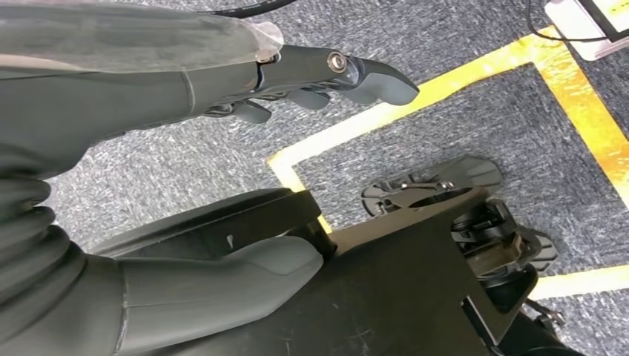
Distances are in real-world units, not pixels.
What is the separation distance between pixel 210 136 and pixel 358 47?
0.377 m

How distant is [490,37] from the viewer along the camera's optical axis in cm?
54.6

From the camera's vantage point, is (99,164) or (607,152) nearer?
(607,152)

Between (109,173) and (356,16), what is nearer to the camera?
(356,16)

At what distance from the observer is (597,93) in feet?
1.669

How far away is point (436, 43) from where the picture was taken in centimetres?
57.8

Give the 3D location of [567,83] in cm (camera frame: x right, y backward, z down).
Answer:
(41.4, -52.1, -15.9)

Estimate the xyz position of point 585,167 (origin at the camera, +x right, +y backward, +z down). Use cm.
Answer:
(45.2, -53.0, -2.2)

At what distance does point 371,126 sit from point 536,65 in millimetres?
291

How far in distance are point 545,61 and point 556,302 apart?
42.9 cm

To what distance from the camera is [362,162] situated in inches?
25.93

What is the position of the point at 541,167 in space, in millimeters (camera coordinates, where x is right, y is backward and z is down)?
(393, -552, -22)

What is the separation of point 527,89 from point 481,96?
0.232 feet

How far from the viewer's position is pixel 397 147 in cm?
63.3

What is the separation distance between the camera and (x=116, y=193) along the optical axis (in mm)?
863

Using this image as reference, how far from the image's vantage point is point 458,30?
56.3cm

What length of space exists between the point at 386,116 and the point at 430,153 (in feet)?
0.360

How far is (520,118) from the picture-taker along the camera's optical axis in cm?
55.2

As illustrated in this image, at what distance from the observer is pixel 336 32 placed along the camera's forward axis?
2.110ft

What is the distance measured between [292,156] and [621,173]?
578mm
